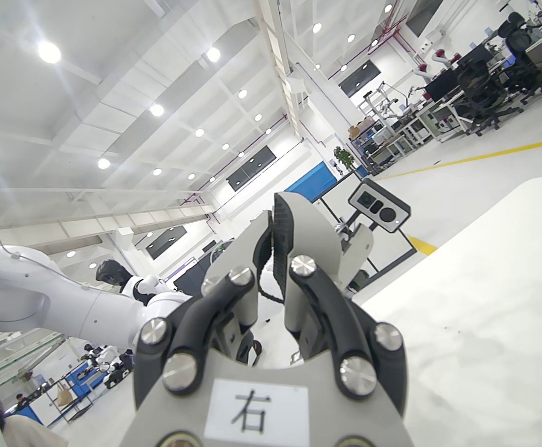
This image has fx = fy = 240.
Query: From the camera's point of view, how much farther is the point at (311, 194) than the point at (505, 424)? Round it.
Result: 1.9 m.
Query: What's the depth to the point at (113, 32)? Round it.
Result: 2.6 m.
Query: How far from the camera would you say the point at (526, 299) is? Round it.
Result: 0.3 m.
